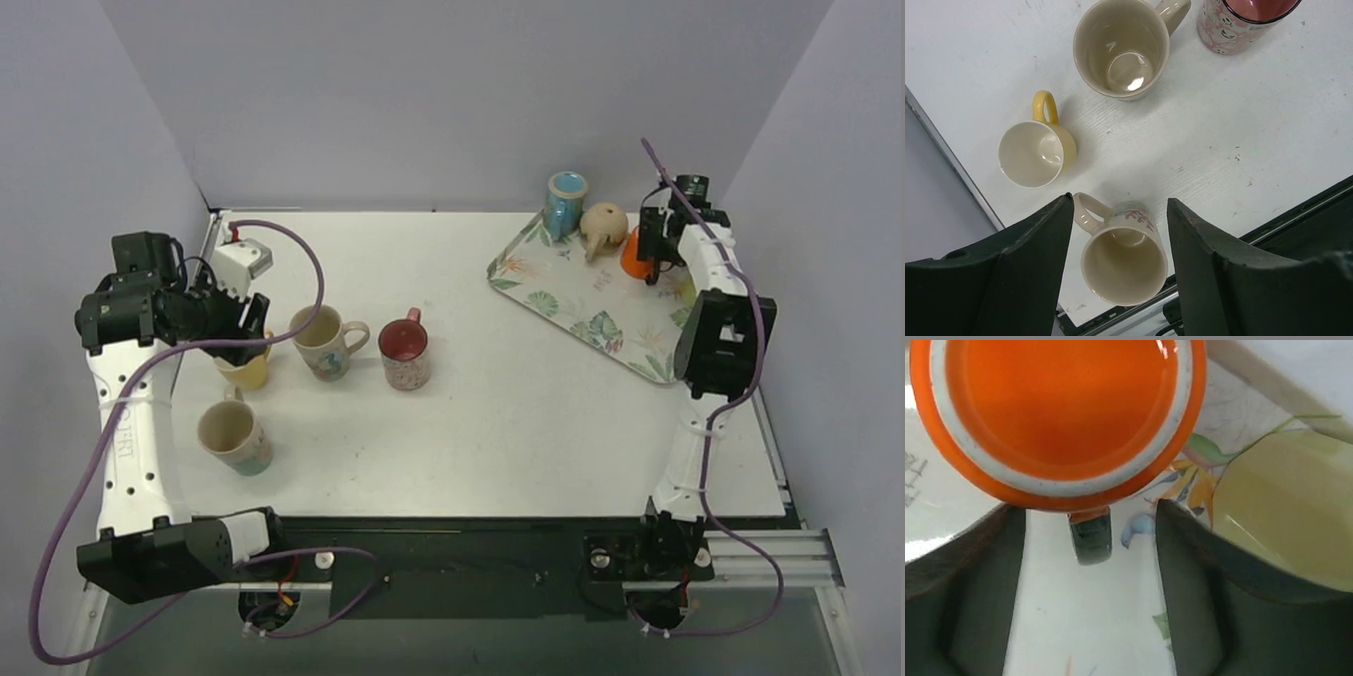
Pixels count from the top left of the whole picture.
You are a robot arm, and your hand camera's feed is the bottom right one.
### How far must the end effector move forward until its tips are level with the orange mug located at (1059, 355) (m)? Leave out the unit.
0.010

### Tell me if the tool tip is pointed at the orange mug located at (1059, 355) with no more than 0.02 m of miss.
No.

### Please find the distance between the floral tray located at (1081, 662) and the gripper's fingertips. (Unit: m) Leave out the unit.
0.127

